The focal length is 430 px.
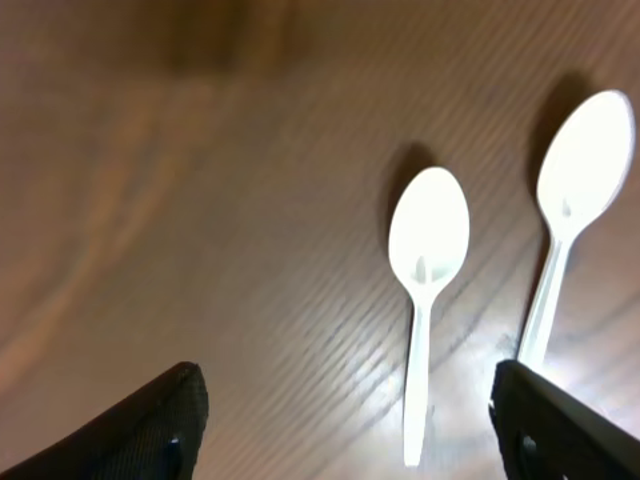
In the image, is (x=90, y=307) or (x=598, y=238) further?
(x=90, y=307)

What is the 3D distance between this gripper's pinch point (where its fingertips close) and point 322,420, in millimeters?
162

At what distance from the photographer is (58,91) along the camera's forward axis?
20.6cm

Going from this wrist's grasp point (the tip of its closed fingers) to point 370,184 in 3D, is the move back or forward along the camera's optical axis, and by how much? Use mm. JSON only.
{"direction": "forward", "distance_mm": 114}

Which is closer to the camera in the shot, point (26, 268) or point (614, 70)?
point (614, 70)

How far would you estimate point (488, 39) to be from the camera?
0.190 m

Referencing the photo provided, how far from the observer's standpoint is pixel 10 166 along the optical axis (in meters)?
0.216

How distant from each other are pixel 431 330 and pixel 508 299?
43mm

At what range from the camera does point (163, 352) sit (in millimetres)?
237

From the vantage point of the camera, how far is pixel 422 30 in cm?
19.1

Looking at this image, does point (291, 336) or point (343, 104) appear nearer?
point (343, 104)

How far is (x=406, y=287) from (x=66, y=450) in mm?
171

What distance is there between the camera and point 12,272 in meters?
0.230

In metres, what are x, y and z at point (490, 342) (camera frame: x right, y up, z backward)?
(0.091, -0.054, -0.226)

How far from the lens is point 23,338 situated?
23.9cm

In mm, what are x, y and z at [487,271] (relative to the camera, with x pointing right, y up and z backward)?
(86, -16, -216)

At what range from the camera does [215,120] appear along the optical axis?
20.6 cm

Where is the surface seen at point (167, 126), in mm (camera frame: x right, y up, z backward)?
(-72, 54, -208)

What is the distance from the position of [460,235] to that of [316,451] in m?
0.147

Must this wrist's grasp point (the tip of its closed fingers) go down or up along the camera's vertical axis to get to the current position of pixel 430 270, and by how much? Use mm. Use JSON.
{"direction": "up", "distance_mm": 20}

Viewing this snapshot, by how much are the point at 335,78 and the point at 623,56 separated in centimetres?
13.2

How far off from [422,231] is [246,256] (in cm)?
8.8

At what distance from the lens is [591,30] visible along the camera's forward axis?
0.187 metres

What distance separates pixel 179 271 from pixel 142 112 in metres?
0.079

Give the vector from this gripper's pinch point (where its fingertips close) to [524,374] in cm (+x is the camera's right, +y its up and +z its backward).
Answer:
(3.6, 0.8, 1.2)
